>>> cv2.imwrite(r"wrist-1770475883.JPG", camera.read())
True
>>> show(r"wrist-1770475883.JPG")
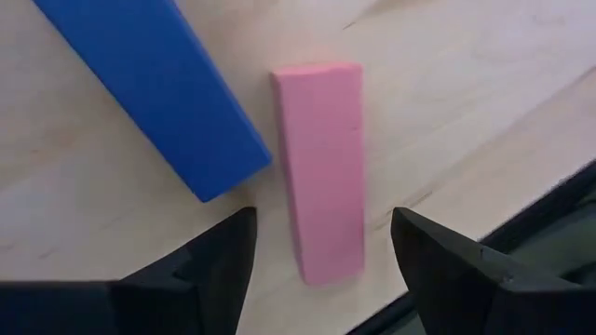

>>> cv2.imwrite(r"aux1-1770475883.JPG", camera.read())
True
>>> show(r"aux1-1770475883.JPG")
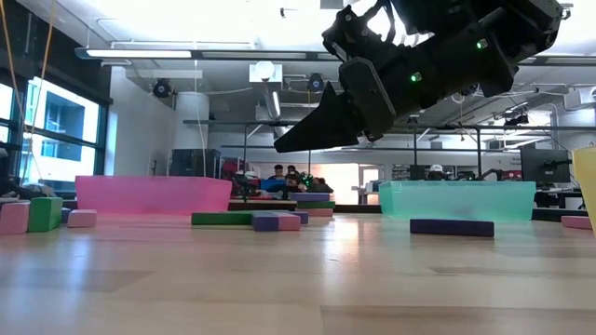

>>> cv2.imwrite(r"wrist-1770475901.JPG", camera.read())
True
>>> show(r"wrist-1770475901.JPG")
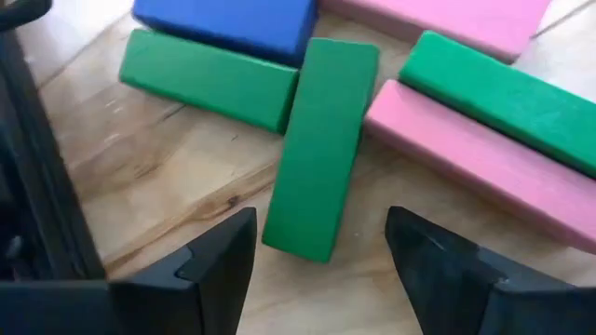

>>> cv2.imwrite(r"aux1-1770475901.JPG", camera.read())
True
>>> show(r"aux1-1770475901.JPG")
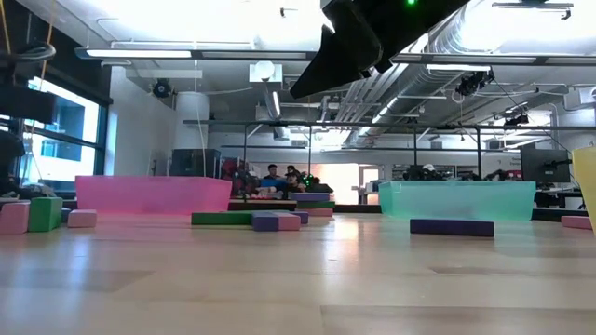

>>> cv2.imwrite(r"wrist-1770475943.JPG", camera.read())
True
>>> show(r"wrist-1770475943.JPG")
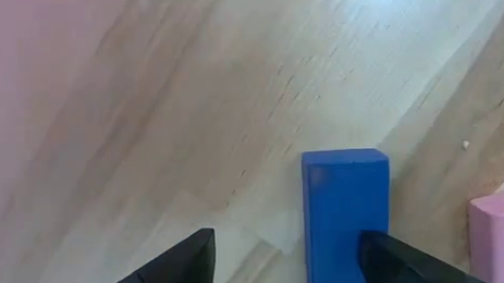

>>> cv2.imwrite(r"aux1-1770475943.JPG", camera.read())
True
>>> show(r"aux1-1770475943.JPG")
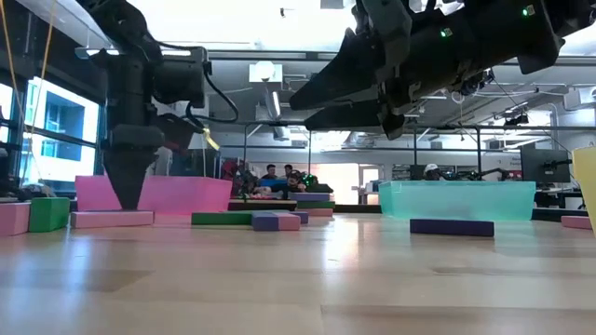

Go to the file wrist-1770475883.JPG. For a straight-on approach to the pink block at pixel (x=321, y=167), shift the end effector 0.3 centimetres to the left and 2.3 centimetres up.
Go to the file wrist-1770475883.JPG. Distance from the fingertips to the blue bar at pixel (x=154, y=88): 7.0 centimetres.
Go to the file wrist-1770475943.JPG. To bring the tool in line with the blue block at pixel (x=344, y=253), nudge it right.
